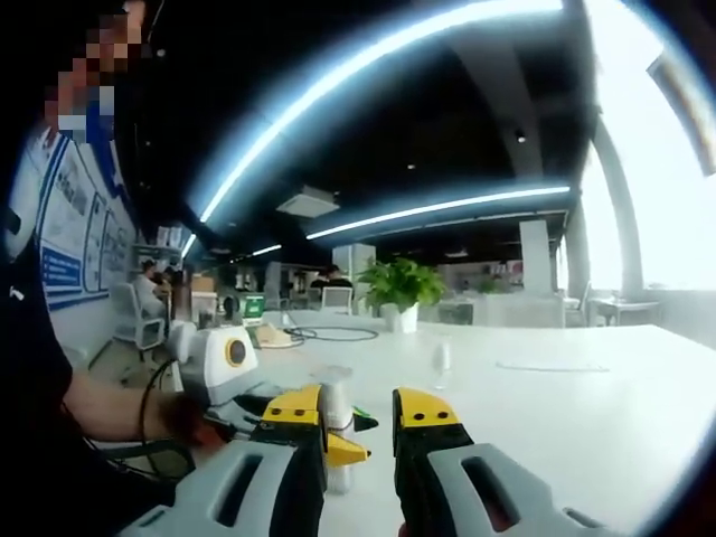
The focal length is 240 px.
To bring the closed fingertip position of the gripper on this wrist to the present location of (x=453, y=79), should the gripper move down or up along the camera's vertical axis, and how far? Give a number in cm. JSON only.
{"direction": "up", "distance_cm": 184.2}

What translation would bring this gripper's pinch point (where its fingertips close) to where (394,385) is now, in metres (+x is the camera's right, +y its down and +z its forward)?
(0.040, 0.158, 0.294)

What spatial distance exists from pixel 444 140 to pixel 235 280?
5.229 metres

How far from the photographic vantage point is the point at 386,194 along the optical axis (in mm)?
3683

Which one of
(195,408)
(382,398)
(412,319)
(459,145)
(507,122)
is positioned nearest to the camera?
(195,408)

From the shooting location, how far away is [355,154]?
9.057 ft

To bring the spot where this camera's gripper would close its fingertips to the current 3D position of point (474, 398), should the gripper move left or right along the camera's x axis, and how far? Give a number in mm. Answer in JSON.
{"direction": "right", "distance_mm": 169}

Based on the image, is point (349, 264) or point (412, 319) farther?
point (349, 264)

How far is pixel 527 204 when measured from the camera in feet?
11.517

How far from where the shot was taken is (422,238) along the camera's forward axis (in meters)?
5.067

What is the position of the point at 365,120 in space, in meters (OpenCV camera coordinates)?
(-0.029, -1.671, 2.164)

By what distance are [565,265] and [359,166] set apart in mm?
4615

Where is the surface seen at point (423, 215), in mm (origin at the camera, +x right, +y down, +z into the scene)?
(1037, -1116, 4254)

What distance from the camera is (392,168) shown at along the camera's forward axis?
3024mm

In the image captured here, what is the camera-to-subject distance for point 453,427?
6.7 cm

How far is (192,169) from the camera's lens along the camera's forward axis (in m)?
2.516

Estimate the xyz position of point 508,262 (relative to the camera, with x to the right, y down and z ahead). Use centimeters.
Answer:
(303.7, -27.4, 448.2)

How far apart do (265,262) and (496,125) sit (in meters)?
5.287

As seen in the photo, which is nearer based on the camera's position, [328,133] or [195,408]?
[195,408]

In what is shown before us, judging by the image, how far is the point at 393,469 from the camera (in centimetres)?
17.8

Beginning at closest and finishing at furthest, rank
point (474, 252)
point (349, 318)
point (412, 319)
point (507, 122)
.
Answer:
point (412, 319)
point (349, 318)
point (507, 122)
point (474, 252)

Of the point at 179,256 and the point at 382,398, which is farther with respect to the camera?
the point at 179,256

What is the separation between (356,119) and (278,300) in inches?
166.56

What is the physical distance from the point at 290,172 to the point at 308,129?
3.072 ft

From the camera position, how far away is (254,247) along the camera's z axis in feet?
18.155

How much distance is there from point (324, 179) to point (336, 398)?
11.656ft

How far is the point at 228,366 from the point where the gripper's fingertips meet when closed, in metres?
0.142
